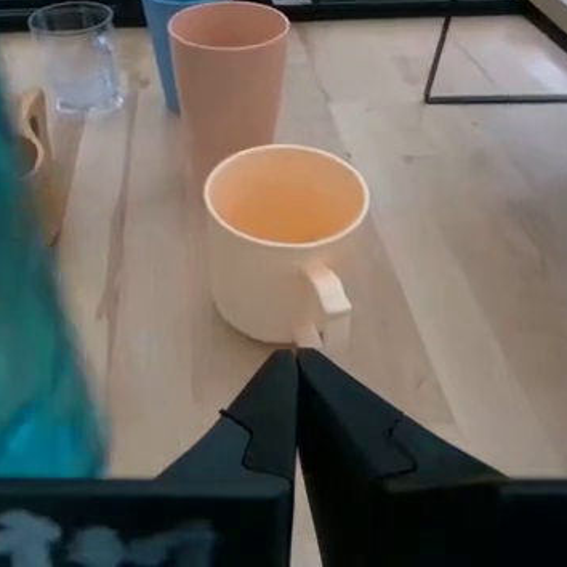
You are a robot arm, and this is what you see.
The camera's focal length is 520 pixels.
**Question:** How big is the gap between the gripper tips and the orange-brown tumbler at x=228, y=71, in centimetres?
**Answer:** 24.5

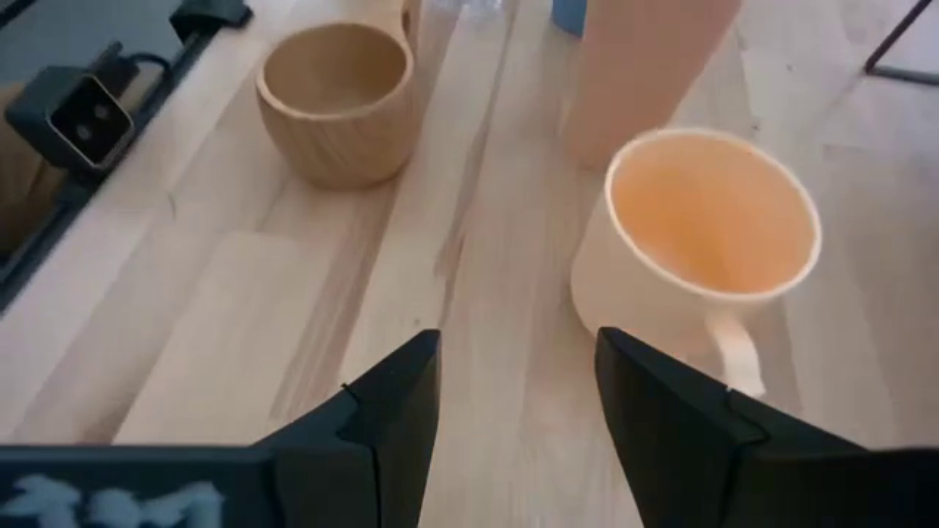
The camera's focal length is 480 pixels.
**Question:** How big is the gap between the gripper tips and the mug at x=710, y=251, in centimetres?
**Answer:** 17.2

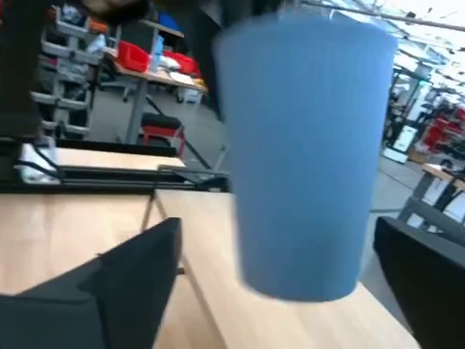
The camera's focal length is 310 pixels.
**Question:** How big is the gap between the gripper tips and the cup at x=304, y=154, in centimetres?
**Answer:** 3.2

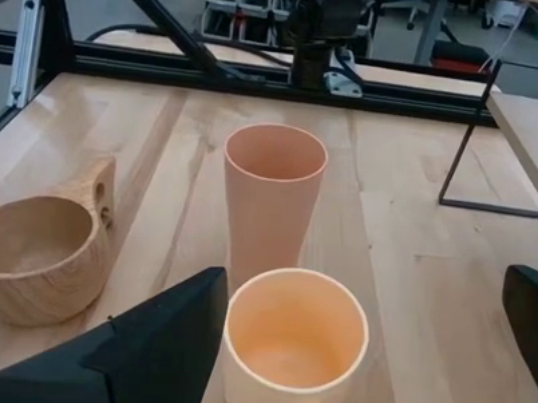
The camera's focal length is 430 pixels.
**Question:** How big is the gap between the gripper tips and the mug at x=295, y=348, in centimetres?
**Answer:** 23.1

